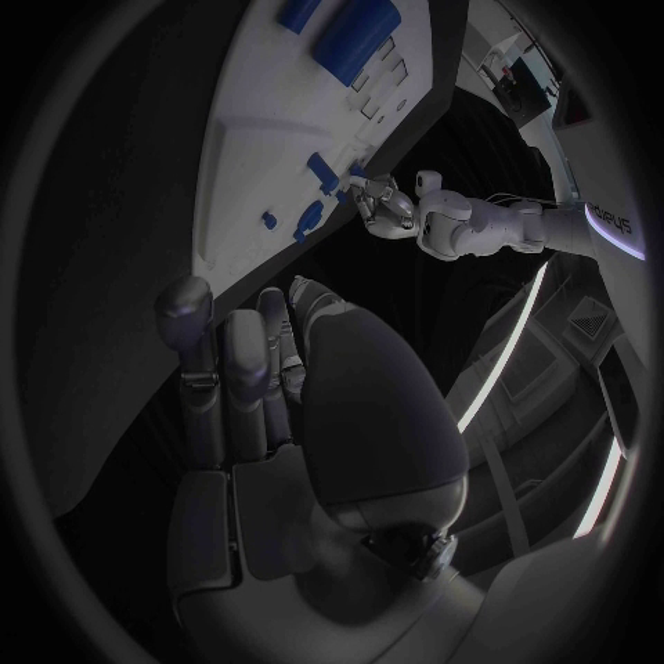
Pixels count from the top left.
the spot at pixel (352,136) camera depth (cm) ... 20.4
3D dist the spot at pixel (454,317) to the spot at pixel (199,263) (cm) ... 121.9
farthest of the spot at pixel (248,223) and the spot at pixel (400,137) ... spot at pixel (400,137)
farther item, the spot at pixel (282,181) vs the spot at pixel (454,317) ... spot at pixel (454,317)
